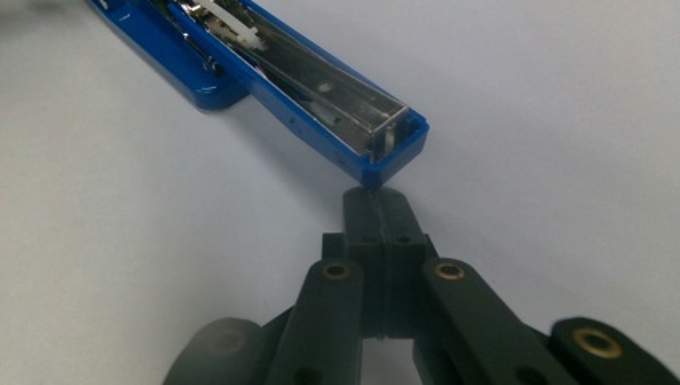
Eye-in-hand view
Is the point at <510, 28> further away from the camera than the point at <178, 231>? Yes
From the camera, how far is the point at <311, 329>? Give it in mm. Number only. 53
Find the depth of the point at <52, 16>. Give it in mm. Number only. 186
